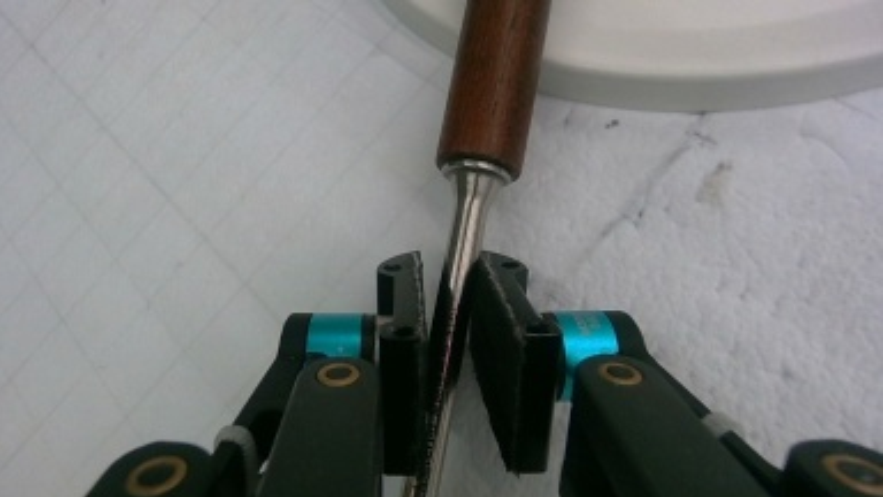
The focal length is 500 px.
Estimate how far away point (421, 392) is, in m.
0.073
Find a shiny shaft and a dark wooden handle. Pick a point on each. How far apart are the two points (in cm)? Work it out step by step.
Shiny shaft: at (479, 178), depth ~ 8.5 cm
Dark wooden handle: at (504, 24), depth ~ 8.4 cm
Difference across the image ~ 2.6 cm
Depth difference = 8.5 - 8.4 = 0.1 cm
Straight-line distance = sqrt(difference across the image**2 + depth difference**2) = sqrt(2.6**2 + 0.1**2) = 2.6 cm
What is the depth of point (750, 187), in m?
0.101
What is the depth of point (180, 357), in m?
0.131
